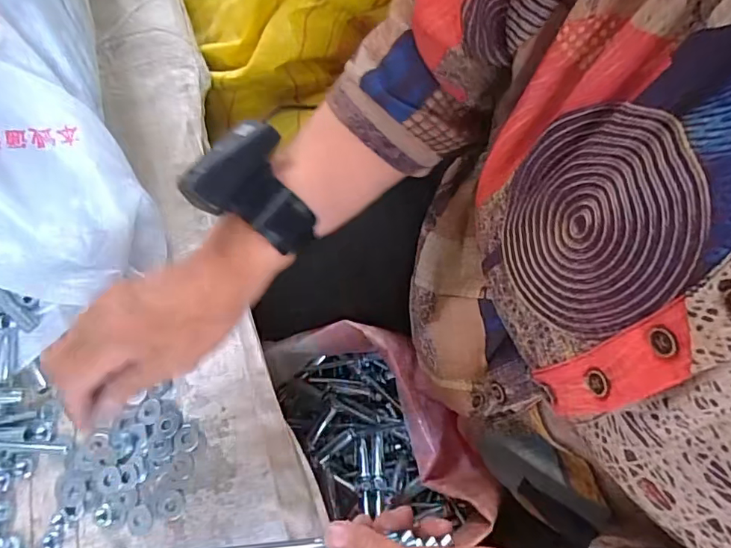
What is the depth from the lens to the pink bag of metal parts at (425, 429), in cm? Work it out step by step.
Edge pixels: (286, 339), (488, 535)
True size across the line of sight ≈ 26.8 cm
Size in the image = √((488 - 286)² + (535 - 339)²) = 281 px
Focal length ≈ 510 px
Distance from the camera = focal length · true size / size in the image = 510 · 26.8 / 281 = 48.6 cm
